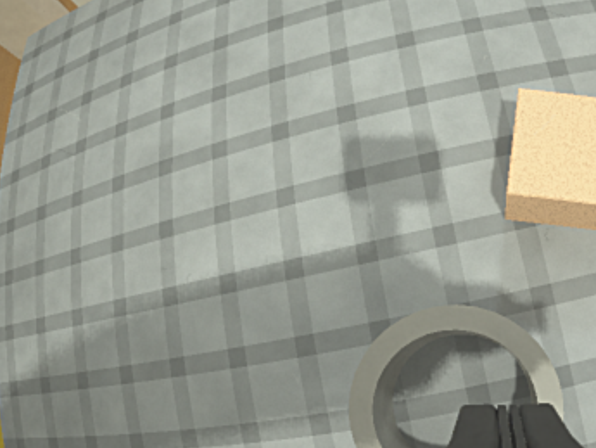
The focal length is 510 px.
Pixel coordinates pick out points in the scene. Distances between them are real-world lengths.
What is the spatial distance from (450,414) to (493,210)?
117mm

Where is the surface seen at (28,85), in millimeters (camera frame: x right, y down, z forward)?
(-287, -135, 471)

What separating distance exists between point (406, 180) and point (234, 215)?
0.114m

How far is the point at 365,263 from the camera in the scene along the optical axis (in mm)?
292

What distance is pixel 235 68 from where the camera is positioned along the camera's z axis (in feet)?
1.204

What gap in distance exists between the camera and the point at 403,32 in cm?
32.5

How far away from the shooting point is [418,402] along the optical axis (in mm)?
261

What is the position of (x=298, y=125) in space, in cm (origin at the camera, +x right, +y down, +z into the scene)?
(-0.1, -6.4, 33.3)

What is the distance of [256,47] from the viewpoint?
0.366m

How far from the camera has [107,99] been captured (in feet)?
1.353

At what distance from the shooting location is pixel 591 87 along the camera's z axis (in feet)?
0.876

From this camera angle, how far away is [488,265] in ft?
0.869

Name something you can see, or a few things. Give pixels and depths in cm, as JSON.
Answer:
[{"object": "box", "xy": [572, 161], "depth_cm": 21.6}]
